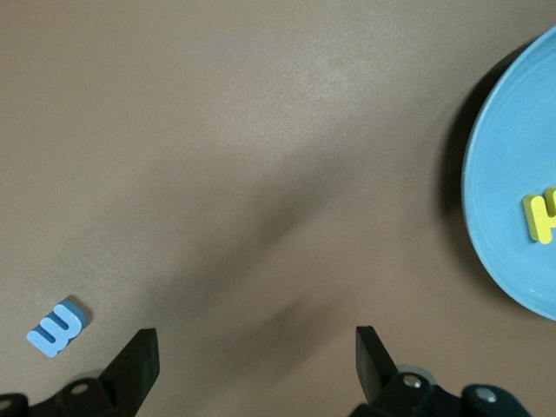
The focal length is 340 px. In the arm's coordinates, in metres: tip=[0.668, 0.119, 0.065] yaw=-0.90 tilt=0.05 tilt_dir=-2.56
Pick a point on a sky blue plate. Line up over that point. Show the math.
Sky blue plate: pixel (504, 234)
Spot straight below the gripper: (263, 281)
Gap right in the picture ~ 0.162 m
Gap up in the picture ~ 0.031 m
Picture right, in the arm's axes = (cos(yaw), sin(yaw)) = (cos(-0.90), sin(-0.90)) = (0.622, -0.783)
Picture up, in the arm's axes = (-sin(yaw), cos(yaw)) = (0.783, 0.622)
Move = gap right * picture right + gap up * picture up = 0.162 * (0.622, -0.783) + 0.031 * (0.783, 0.622) = (0.125, -0.108) m
Goal = tip + move = (0.668, 0.119) + (0.125, -0.108) = (0.793, 0.011) m
Distance to move = sqrt(0.125**2 + (-0.108)**2) = 0.165 m
Already lined up (within 0.02 m)? 0.165 >= 0.02, so no
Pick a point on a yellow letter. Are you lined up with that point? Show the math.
Yellow letter: pixel (540, 215)
Spot straight below the gripper: (263, 281)
Gap right in the picture ~ 0.181 m
Gap up in the picture ~ 0.045 m
Picture right, in the arm's axes = (cos(yaw), sin(yaw)) = (cos(-0.90), sin(-0.90)) = (0.622, -0.783)
Picture up, in the arm's axes = (-sin(yaw), cos(yaw)) = (0.783, 0.622)
Move = gap right * picture right + gap up * picture up = 0.181 * (0.622, -0.783) + 0.045 * (0.783, 0.622) = (0.148, -0.114) m
Goal = tip + move = (0.668, 0.119) + (0.148, -0.114) = (0.816, 0.005) m
Distance to move = sqrt(0.148**2 + (-0.114)**2) = 0.187 m
Lined up (within 0.02 m)? 0.187 >= 0.02, so no
